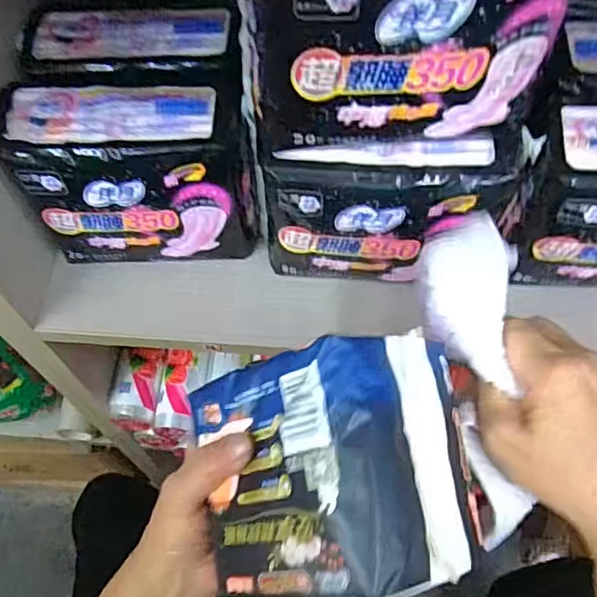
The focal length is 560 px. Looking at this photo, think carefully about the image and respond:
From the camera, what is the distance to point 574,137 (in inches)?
14.99

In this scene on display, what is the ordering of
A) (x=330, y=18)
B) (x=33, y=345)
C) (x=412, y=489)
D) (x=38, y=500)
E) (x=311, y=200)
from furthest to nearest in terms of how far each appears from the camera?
(x=38, y=500) > (x=33, y=345) > (x=311, y=200) > (x=330, y=18) > (x=412, y=489)

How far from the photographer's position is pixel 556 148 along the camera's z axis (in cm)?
37.9

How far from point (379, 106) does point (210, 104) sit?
12.0cm

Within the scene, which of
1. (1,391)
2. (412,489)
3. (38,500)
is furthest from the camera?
(38,500)

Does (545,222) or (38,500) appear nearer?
(545,222)

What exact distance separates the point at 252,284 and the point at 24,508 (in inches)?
32.35

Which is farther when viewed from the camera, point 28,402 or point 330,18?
point 28,402

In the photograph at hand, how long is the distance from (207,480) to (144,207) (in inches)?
9.09

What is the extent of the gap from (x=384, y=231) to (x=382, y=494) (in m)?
0.219

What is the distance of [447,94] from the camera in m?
0.338

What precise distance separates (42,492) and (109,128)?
34.16 inches

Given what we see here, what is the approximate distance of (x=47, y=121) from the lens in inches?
15.62

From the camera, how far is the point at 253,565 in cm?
24.8

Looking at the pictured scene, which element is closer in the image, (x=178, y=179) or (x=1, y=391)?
(x=178, y=179)

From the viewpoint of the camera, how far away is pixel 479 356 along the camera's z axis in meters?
0.292

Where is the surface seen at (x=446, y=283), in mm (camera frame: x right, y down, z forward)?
(77, -6, 305)

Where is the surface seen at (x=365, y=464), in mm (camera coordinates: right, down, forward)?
(28, 72, 232)

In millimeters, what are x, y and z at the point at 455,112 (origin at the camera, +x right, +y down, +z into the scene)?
(90, -104, 352)

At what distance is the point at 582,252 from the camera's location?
41.8 cm

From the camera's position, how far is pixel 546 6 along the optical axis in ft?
1.006

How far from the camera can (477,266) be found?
0.304m

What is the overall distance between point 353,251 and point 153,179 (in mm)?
150
